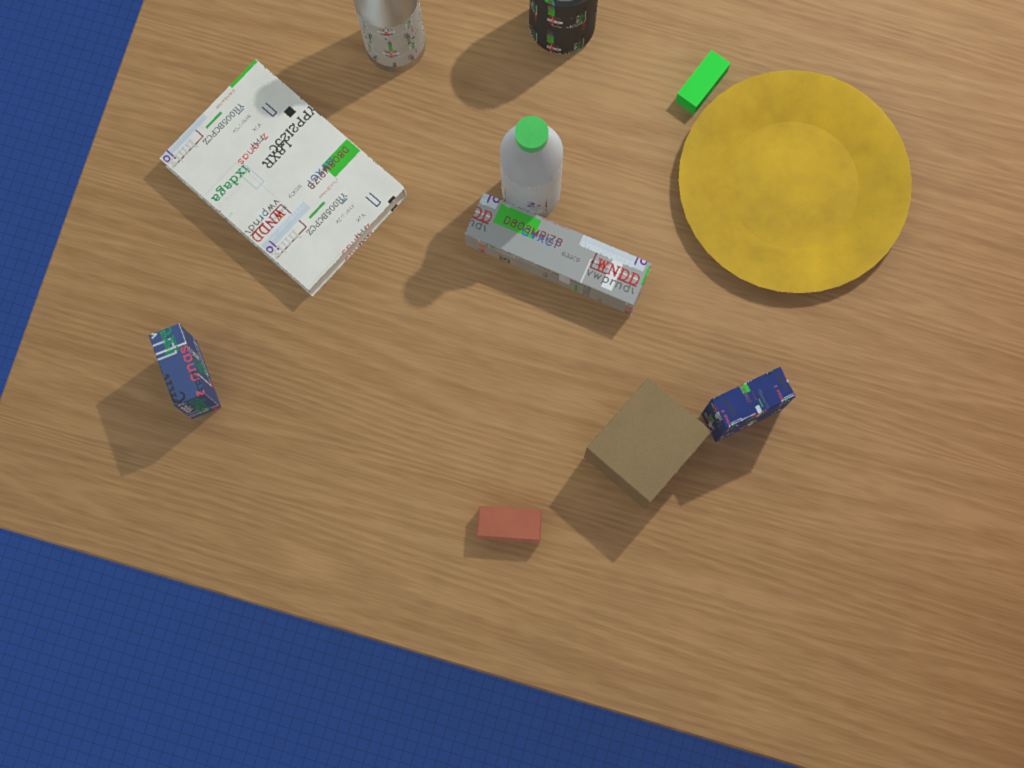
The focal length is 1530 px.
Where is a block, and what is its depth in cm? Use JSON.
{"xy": [509, 524], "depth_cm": 143.5}
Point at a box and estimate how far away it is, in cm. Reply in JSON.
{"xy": [184, 371], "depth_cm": 140.9}
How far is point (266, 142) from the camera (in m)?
1.504
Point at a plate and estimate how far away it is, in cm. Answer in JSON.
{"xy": [795, 181], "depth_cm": 151.5}
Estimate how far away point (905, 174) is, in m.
1.501
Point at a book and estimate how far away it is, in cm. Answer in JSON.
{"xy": [284, 177], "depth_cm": 149.7}
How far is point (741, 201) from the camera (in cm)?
151.1
